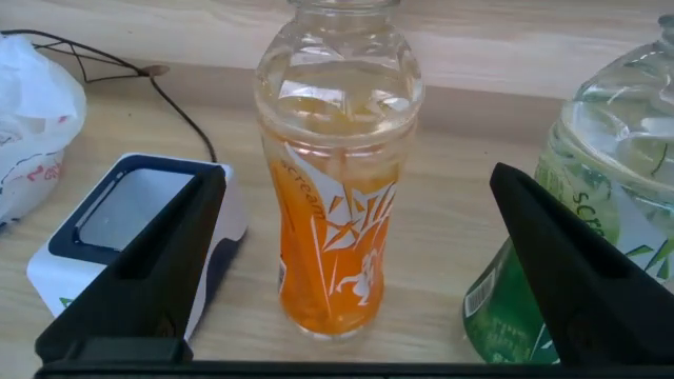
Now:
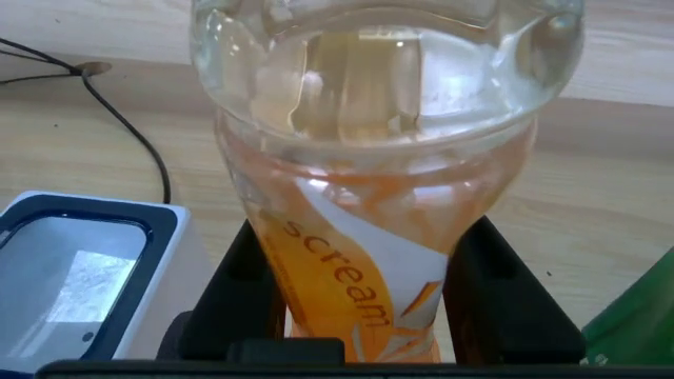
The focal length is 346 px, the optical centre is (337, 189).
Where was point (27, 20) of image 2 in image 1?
[107, 32]
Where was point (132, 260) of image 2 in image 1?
hidden
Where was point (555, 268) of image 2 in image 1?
hidden
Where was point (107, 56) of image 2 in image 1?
[166, 59]
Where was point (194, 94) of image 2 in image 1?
[234, 91]
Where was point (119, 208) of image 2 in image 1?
[187, 164]
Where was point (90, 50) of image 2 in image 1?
[152, 54]
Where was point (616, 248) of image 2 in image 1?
hidden
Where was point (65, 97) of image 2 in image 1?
[135, 93]
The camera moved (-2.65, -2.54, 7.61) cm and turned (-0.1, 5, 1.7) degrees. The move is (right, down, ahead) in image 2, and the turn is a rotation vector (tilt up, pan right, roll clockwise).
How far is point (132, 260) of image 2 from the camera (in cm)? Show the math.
Same point in image 1: hidden, so can't triangulate
Depth by eye ≈ 15.7 cm
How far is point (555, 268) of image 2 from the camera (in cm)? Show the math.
Same point in image 1: hidden, so can't triangulate
Depth by eye ≈ 25.7 cm
